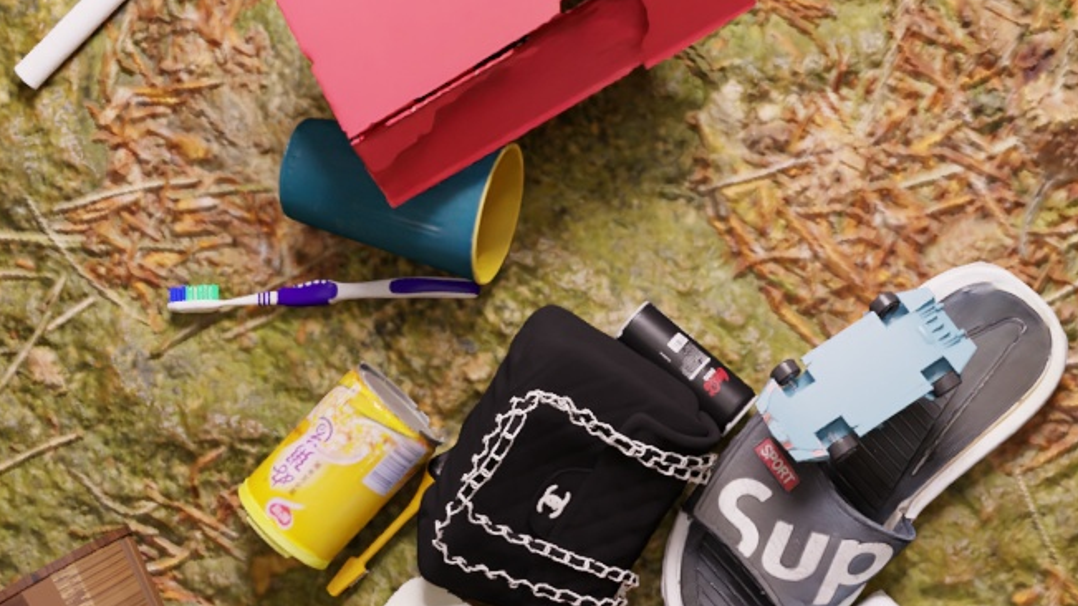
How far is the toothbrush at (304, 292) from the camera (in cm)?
87.9
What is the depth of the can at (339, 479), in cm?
85.3
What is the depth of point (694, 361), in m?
0.817
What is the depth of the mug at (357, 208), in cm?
84.2
